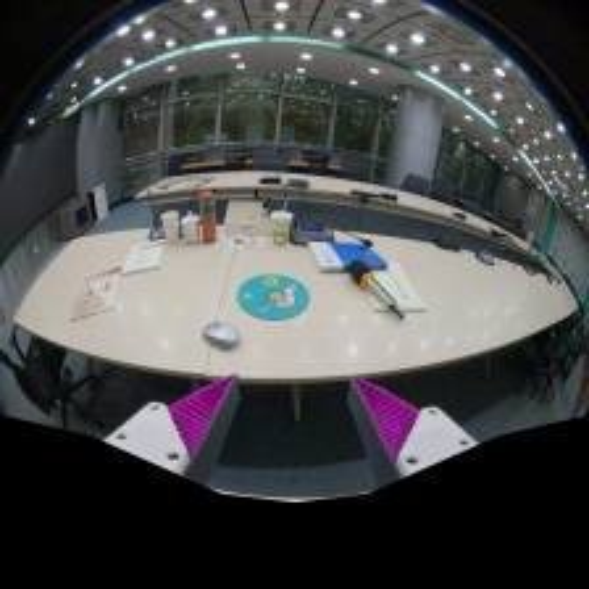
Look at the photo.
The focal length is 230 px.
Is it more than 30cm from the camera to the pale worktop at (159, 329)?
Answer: yes
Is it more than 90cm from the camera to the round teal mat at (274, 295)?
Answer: no
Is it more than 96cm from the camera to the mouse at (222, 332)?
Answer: no
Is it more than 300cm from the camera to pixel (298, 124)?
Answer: yes
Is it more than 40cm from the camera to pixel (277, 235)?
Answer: yes
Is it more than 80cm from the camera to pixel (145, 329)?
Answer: no
